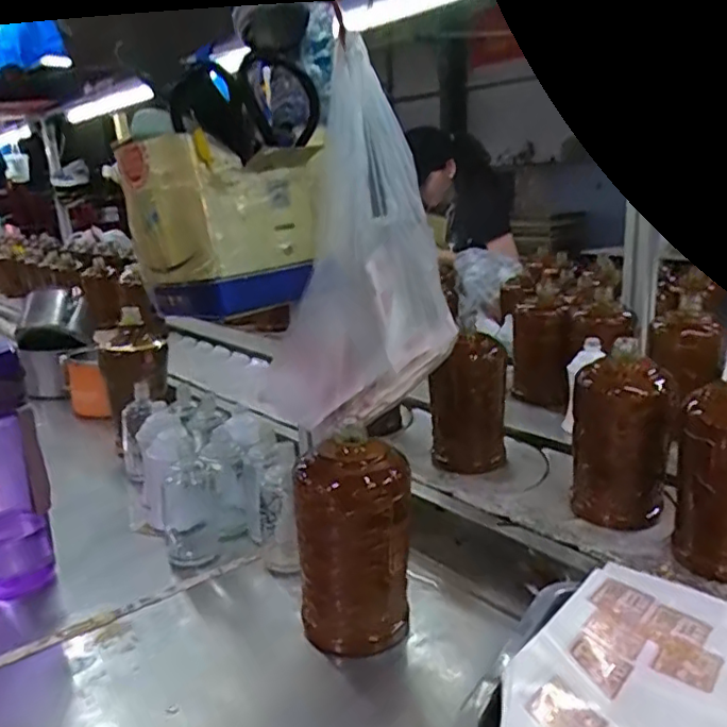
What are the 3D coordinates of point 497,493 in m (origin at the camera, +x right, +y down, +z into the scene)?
(0.150, 0.145, 0.716)

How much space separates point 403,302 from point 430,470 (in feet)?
0.969

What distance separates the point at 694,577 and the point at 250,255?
463mm

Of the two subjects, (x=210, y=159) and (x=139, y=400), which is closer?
(x=210, y=159)

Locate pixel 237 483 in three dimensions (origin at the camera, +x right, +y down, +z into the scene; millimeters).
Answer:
(-142, 135, 726)

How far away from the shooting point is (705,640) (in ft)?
1.398

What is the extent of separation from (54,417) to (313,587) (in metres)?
0.809

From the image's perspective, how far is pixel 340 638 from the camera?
51.6cm

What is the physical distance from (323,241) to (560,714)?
1.216 feet

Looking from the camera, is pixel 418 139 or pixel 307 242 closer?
pixel 307 242

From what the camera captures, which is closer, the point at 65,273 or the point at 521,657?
the point at 521,657

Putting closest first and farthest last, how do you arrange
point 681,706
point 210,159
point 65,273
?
point 681,706
point 210,159
point 65,273

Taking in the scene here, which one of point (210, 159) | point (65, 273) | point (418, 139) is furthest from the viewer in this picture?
point (418, 139)

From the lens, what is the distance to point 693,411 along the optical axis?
551mm

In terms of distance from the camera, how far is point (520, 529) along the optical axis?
0.630m

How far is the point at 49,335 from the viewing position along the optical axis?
119.5 cm

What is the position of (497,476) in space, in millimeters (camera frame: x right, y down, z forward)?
(159, 134, 761)

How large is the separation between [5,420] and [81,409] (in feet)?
1.828

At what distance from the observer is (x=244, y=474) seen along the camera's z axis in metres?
0.692

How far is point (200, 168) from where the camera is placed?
0.481 metres

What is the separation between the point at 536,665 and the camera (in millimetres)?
389

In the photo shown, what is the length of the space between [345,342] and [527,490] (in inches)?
11.96

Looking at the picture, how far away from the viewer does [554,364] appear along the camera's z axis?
1.004 m
